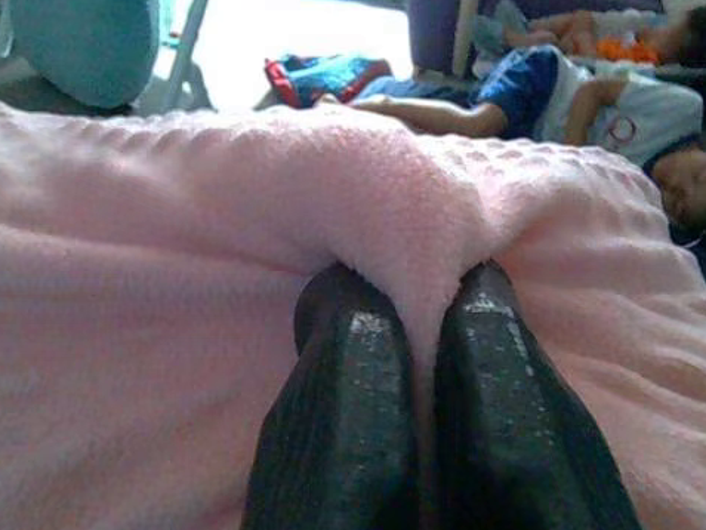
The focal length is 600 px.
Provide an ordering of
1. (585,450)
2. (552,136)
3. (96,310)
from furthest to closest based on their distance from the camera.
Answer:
(552,136) → (96,310) → (585,450)

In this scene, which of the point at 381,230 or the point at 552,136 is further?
the point at 552,136

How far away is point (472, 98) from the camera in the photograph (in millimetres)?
1061

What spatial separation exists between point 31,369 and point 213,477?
36mm

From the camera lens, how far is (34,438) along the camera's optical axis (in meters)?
0.090

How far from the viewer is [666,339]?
4.74 inches

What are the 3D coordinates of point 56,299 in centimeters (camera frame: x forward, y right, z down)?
(10.3, -5.1, 0.6)

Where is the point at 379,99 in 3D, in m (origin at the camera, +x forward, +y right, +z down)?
(1.067, 0.048, -0.296)

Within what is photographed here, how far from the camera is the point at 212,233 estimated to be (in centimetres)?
10.6

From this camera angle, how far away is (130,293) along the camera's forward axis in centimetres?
10.4

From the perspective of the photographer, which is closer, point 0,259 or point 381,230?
point 381,230

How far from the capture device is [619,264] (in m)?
0.131

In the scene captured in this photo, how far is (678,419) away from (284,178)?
0.255ft

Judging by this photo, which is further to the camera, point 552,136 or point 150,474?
point 552,136

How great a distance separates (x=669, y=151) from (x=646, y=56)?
36.6cm

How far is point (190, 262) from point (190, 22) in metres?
0.670

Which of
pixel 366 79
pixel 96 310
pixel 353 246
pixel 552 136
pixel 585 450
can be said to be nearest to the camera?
pixel 585 450

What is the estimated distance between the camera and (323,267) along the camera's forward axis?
92mm

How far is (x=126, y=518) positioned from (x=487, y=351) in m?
0.055

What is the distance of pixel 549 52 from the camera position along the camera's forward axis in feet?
3.299

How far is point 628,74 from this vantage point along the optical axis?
94.6 cm

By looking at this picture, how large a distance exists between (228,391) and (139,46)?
2.457 feet

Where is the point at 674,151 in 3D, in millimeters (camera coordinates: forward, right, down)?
(928, 507, -178)
